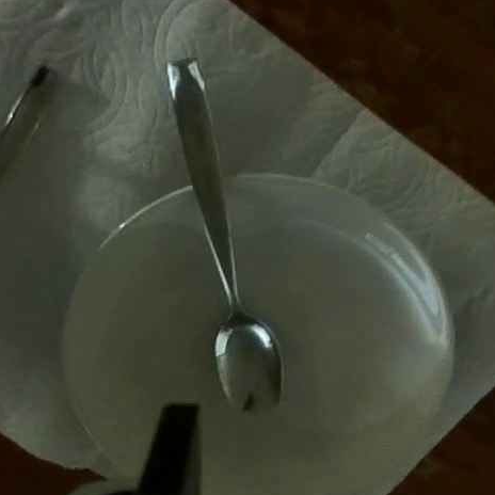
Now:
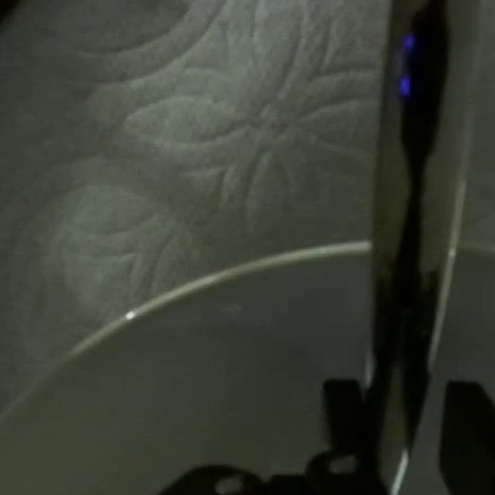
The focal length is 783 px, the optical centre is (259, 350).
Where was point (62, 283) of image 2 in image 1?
[88, 219]
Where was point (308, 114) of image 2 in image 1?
[169, 132]
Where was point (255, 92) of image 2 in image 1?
[146, 128]
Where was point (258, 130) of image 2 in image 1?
[151, 142]
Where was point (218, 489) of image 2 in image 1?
on the gripper
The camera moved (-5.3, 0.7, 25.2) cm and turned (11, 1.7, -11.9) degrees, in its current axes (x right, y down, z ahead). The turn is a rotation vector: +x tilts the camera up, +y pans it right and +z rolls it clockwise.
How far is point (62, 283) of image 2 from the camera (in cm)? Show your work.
Same point in image 1: (88, 219)
Lens distortion: small
Corrected for the turn = (88, 219) rotated by (-11, -1.7, 11.9) degrees = (82, 335)
Disparity in y = 335 − 283 = 52 px
Pixels from centre = 335 − 350 = -15 px
Depth = (focal length × move down − pixels from centre × move ahead) ÷ disparity = (783 × 0.7 − (-15) × 25.2) ÷ 52 = (548.1 − (-378)) ÷ 52 = 926.1 ÷ 52 = 17.8 cm
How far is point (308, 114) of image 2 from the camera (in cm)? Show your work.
Same point in image 1: (169, 132)
Lens distortion: small
Corrected for the turn = (169, 132) rotated by (-11, -1.7, 11.9) degrees = (179, 271)
Disparity in y = 271 − 114 = 157 px
Pixels from centre = 271 − 350 = -79 px
Depth = (focal length × move down − pixels from centre × move ahead) ÷ disparity = (783 × 0.7 − (-79) × 25.2) ÷ 157 = (548.1 − (-1990.8)) ÷ 157 = 2538.9 ÷ 157 = 16.2 cm
